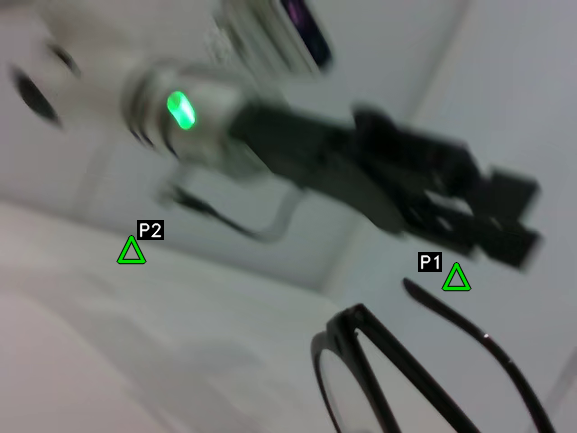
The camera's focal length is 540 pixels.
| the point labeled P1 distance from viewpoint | 68 cm |
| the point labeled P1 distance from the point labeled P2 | 41 cm |
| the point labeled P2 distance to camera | 68 cm |
